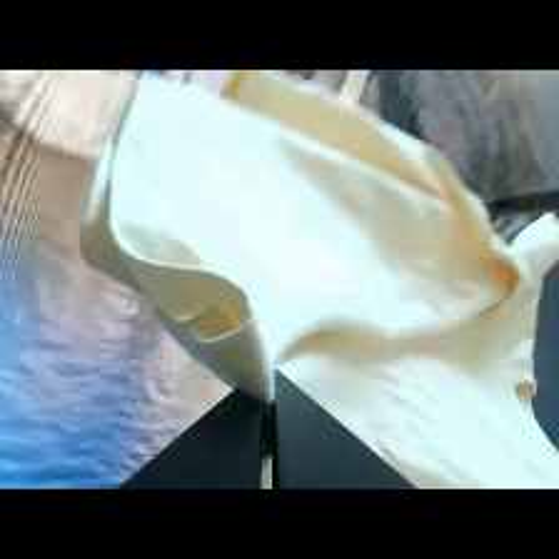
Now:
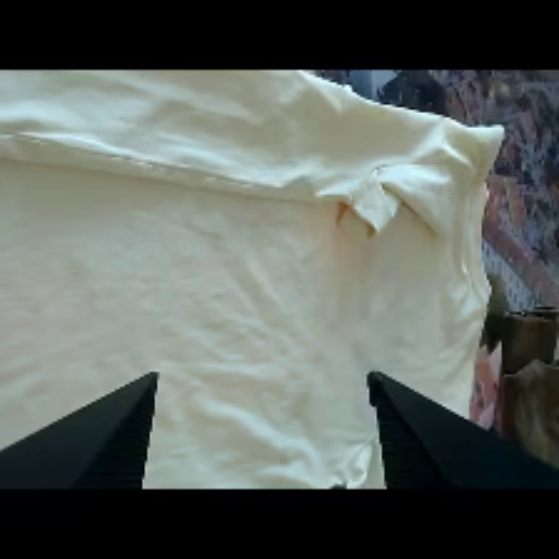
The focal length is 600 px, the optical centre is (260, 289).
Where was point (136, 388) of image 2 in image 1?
on the gripper
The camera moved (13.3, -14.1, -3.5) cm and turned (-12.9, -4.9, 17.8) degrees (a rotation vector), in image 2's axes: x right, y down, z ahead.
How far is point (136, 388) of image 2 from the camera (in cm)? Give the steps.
Match in image 1: it moves with the camera, so can't triangulate
Depth ≈ 14.0 cm
